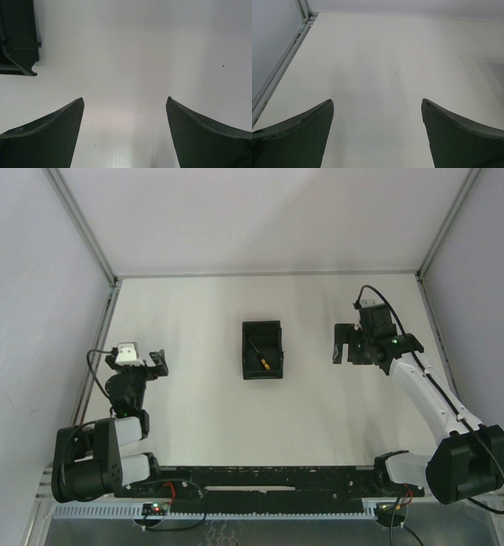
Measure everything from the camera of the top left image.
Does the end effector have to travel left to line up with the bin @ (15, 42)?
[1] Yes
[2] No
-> [1]
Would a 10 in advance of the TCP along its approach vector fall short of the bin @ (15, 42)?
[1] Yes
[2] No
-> [2]
